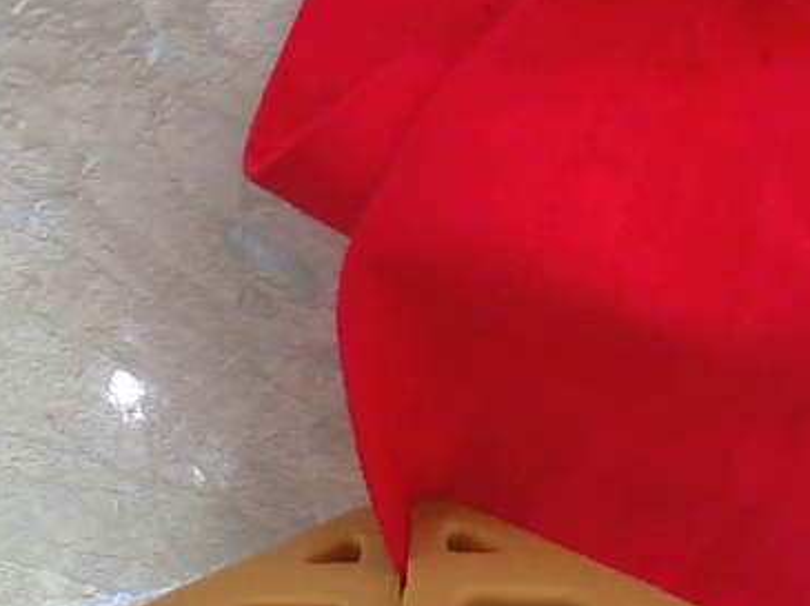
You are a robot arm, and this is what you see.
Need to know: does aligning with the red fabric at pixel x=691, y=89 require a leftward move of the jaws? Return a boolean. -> False
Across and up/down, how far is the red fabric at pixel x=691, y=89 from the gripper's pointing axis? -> Right 0.034 metres / up 0.042 metres
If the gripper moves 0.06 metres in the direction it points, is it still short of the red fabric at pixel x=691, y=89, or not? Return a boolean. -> False
